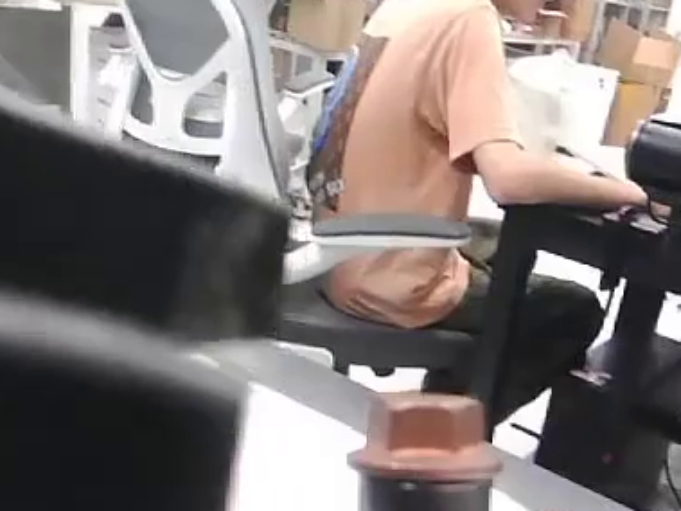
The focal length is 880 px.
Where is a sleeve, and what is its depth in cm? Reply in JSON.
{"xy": [475, 92], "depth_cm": 144.7}
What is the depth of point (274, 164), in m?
1.51
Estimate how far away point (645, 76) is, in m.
5.78
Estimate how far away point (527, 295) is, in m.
1.50
